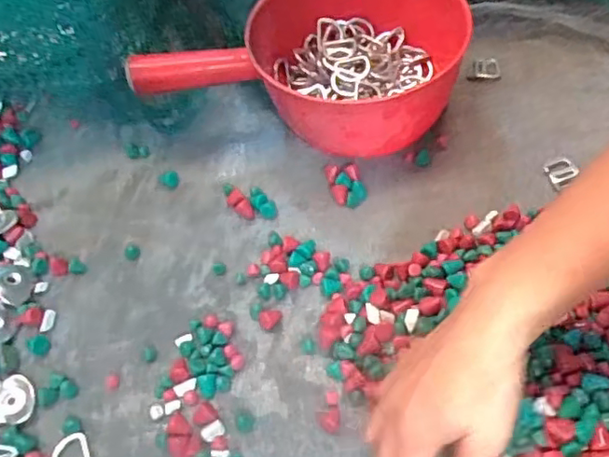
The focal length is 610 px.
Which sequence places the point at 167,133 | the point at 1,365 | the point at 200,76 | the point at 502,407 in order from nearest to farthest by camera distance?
the point at 502,407
the point at 1,365
the point at 200,76
the point at 167,133

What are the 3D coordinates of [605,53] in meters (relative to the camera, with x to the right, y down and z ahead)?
(0.280, -0.163, 0.552)

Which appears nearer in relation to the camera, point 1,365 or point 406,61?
point 1,365

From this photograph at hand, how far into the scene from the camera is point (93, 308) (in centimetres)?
48.5

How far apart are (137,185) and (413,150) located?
0.806 ft

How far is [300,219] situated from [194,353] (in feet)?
0.453

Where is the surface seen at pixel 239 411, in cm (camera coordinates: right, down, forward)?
(-4.6, 12.9, 43.4)

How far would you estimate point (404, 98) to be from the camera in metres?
0.465

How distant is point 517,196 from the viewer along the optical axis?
506 mm

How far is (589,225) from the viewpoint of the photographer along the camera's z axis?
28.7 cm

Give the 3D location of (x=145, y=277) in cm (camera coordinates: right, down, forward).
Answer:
(-12.7, 3.9, 49.8)

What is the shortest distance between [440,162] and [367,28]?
161 millimetres

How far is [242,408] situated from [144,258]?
151 millimetres

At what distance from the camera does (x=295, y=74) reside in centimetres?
57.7

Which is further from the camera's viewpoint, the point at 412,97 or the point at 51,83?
the point at 51,83

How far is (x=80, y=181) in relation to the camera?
561 mm

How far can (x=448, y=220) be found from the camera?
50.4 cm

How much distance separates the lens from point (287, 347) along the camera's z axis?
1.493 ft

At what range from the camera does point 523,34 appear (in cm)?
60.0

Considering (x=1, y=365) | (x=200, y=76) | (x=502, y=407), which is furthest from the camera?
(x=200, y=76)

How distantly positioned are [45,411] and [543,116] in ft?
1.535

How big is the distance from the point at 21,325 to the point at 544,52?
51.8 cm

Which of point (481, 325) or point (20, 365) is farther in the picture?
point (20, 365)
